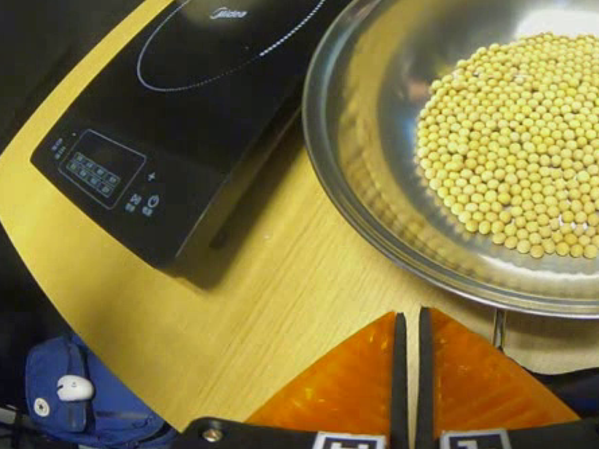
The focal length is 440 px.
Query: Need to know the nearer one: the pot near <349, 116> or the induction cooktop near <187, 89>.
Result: pot
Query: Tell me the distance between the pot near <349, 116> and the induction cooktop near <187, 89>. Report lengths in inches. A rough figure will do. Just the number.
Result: 6
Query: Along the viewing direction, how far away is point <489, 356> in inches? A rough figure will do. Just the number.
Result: 4
